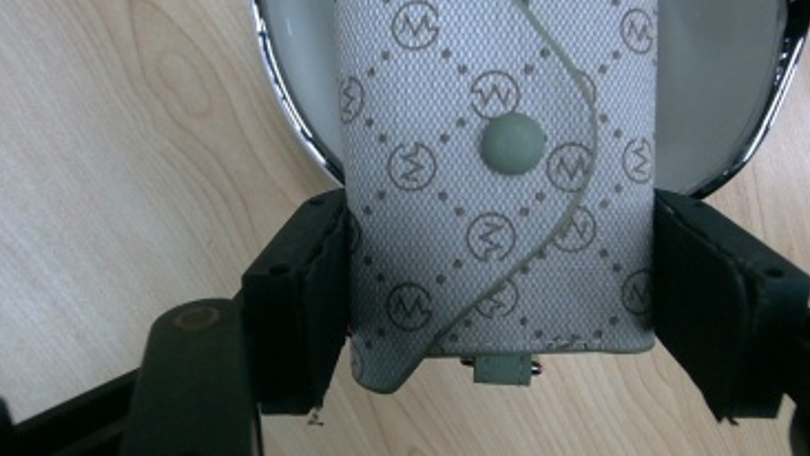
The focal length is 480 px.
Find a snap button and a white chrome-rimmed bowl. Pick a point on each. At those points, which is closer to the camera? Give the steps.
Snap button: at (499, 147), depth ~ 7.9 cm
White chrome-rimmed bowl: at (282, 91), depth ~ 11.8 cm
Compare the depths: 7.9 < 11.8
Closer: snap button
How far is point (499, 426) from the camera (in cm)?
23.2
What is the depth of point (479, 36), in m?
0.079
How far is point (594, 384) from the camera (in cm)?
24.3
